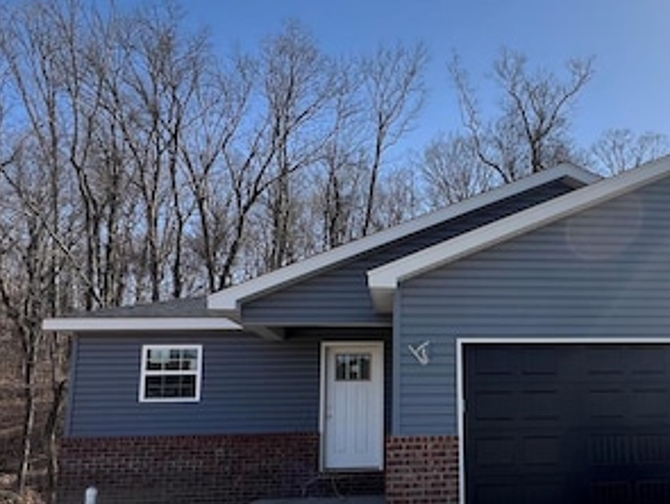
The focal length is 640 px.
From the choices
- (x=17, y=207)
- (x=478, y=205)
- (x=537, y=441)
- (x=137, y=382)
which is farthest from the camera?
(x=17, y=207)

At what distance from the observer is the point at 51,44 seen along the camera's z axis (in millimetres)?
21090

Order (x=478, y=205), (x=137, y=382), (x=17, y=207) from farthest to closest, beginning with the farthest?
(x=17, y=207)
(x=137, y=382)
(x=478, y=205)

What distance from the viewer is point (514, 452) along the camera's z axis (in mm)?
6597

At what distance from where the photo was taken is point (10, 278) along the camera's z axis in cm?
2056

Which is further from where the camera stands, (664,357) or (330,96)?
(330,96)

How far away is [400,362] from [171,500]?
5669 millimetres

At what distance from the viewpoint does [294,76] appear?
2299 cm

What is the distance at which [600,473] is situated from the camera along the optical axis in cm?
640

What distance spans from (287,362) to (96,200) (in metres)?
12.0

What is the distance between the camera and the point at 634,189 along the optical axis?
6903mm

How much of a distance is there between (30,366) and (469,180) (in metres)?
14.5

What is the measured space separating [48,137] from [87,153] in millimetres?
992

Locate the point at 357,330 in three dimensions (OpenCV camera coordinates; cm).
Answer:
(42, 129, 1039)

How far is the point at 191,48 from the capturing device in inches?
878

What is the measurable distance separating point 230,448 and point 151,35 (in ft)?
51.0

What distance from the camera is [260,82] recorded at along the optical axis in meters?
23.1

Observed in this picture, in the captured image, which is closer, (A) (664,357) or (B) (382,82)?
(A) (664,357)

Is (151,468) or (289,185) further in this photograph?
(289,185)

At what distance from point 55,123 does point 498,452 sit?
18.0m

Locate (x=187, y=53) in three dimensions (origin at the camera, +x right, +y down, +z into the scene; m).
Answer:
(-4.24, -6.03, 22.28)

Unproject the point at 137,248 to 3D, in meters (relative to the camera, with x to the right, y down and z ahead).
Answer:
(-5.82, 0.05, 21.85)

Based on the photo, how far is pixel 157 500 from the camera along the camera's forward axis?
1057 centimetres
